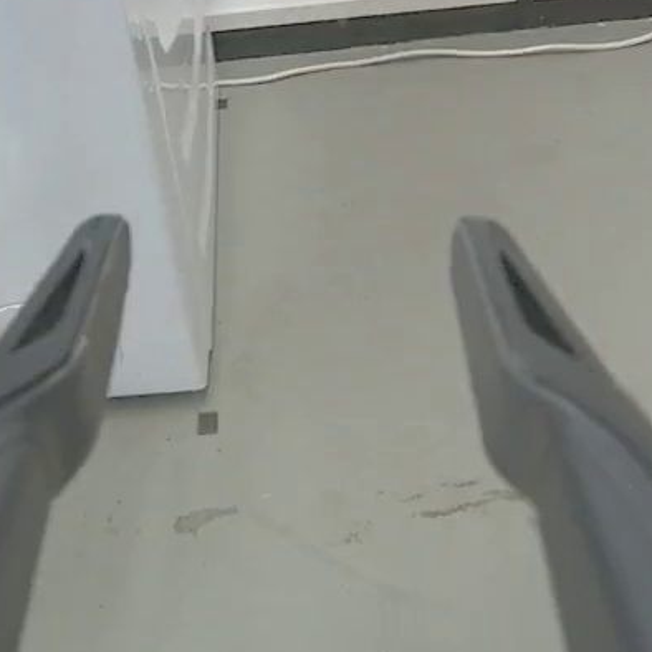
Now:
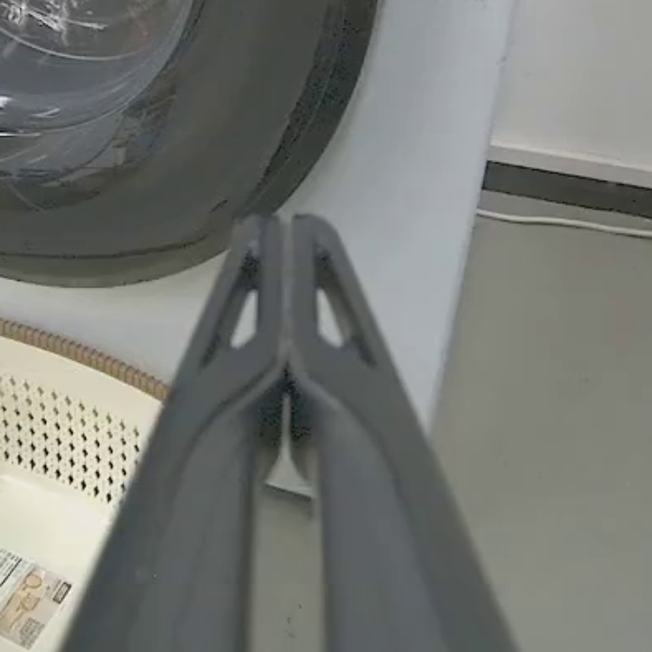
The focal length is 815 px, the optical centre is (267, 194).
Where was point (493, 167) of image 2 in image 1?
[228, 36]
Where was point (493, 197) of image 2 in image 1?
[241, 65]
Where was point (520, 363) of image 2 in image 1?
[289, 210]
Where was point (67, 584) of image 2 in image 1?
out of view
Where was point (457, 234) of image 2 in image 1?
[125, 87]
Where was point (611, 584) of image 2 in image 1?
[404, 379]
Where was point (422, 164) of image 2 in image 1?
[61, 24]
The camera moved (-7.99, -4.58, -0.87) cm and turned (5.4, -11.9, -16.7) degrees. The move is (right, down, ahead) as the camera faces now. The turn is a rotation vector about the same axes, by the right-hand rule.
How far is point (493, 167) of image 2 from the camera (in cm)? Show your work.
In image 1: (228, 36)
Lens distortion: small
Without the rotation = (228, 36) rotated by (-5.4, 11.9, 16.7) degrees = (432, 132)
Parallax in x = 432 - 493 = -61 px
Pixels from centre = 432 - 267 = 165 px
Depth = (focal length · move right - pixels from centre · move ahead) / parallax = (815 · (-7.99) - 165 · (-0.87)) / (-61) = (-6511.85 - (-143.55)) / (-61) = -6368.3 / (-61) = 104.4 cm
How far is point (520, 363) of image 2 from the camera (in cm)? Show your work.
In image 1: (289, 210)
Lens distortion: small
Without the rotation = (289, 210) rotated by (-5.4, 11.9, 16.7) degrees = (443, 319)
Parallax in x = 443 - 520 = -77 px
Pixels from centre = 443 - 267 = 176 px
Depth = (focal length · move right - pixels from centre · move ahead) / parallax = (815 · (-7.99) - 176 · (-0.87)) / (-77) = (-6511.85 - (-153.12)) / (-77) = -6358.73 / (-77) = 82.6 cm
